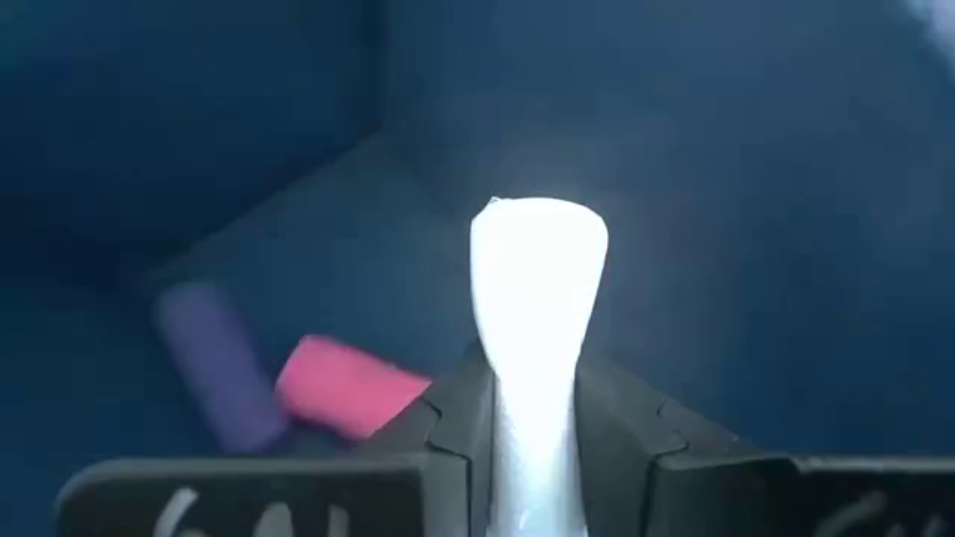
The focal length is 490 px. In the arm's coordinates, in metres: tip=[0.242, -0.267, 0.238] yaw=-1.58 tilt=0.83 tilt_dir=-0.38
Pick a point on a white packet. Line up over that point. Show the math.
White packet: pixel (537, 284)
Going straight down, the gripper lands at: (525, 353)
Offset right in the picture ≈ -0.006 m (as if seen from straight overhead; perspective puts the point's pixel right of the landing spot)
Offset up in the picture ≈ 0.009 m
Picture right, in the arm's axes = (cos(yaw), sin(yaw)) = (cos(-1.58), sin(-1.58)) = (-0.009, -1.000)
Picture up, in the arm's axes = (-sin(yaw), cos(yaw)) = (1.000, -0.009)
Move = offset right * picture right + offset up * picture up = -0.006 * (-0.009, -1.000) + 0.009 * (1.000, -0.009) = (0.009, 0.006) m
New position = tip + move = (0.242, -0.267) + (0.009, 0.006) = (0.251, -0.261) m
Length of the move = sqrt(0.009^2 + 0.006^2) = 0.011 m
Already lined up (within 0.02 m)? 0.011 < 0.02, so yes
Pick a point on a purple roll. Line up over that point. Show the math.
Purple roll: pixel (224, 366)
Going straight down, the gripper lands at: (525, 353)
Offset right in the picture ≈ -0.083 m
Offset up in the picture ≈ 0.030 m (as if seen from straight overhead; perspective puts the point's pixel below the landing spot)
Picture right, in the arm's axes = (cos(yaw), sin(yaw)) = (cos(-1.58), sin(-1.58)) = (-0.009, -1.000)
Picture up, in the arm's axes = (-sin(yaw), cos(yaw)) = (1.000, -0.009)
Move = offset right * picture right + offset up * picture up = -0.083 * (-0.009, -1.000) + 0.030 * (1.000, -0.009) = (0.031, 0.083) m
New position = tip + move = (0.242, -0.267) + (0.031, 0.083) = (0.273, -0.184) m
Length of the move = sqrt(0.031^2 + 0.083^2) = 0.089 m
Already lined up (within 0.02 m)? 0.089 >= 0.02, so no
